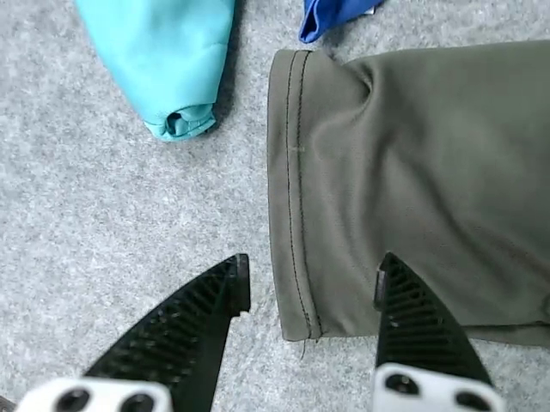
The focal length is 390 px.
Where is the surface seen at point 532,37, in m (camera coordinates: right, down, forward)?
(0.138, -0.085, 0.200)

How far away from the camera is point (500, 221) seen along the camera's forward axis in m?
0.20

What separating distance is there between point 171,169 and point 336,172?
0.10 metres

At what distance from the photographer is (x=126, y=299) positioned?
0.859 ft

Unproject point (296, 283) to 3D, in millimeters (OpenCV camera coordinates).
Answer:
(19, 48, 229)

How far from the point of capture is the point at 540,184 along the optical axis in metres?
0.20

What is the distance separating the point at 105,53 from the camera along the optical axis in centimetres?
22.9

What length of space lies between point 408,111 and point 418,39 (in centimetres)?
4.0

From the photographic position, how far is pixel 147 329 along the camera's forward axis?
0.09 metres

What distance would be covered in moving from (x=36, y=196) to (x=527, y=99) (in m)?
0.31

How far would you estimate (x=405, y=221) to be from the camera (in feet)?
0.70

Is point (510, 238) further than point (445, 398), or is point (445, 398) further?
point (510, 238)

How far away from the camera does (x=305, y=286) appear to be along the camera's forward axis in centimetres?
22.8

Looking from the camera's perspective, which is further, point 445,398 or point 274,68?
point 274,68

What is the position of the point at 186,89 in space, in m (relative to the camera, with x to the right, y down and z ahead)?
(-0.043, -0.064, 0.221)

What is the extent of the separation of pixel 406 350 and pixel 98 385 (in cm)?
6.5

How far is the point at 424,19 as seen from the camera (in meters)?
0.21

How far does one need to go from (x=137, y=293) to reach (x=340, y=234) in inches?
5.50

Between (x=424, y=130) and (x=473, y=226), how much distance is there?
0.06 metres

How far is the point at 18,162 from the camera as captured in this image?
0.28 m
